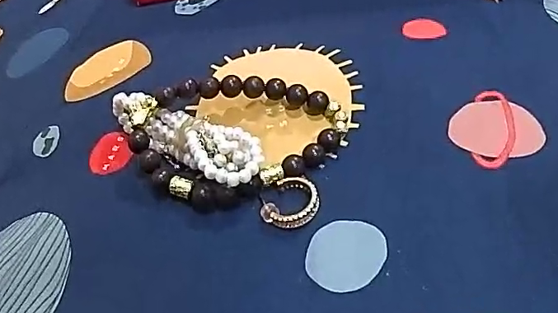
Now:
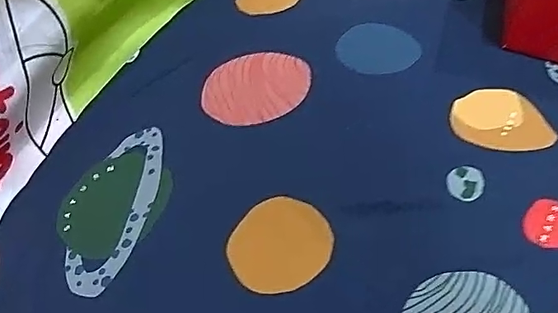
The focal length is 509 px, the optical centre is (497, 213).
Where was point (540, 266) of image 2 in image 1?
[90, 190]
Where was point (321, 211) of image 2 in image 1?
out of view
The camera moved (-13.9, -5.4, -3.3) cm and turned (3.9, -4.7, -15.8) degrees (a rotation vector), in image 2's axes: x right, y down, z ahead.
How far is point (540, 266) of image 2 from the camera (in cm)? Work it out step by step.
Same point in image 1: (90, 190)
Lens distortion: too large to triangulate
Estimated depth ≈ 18.0 cm
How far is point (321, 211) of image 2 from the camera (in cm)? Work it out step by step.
Same point in image 1: out of view, so can't triangulate
Estimated depth ≈ 16.8 cm
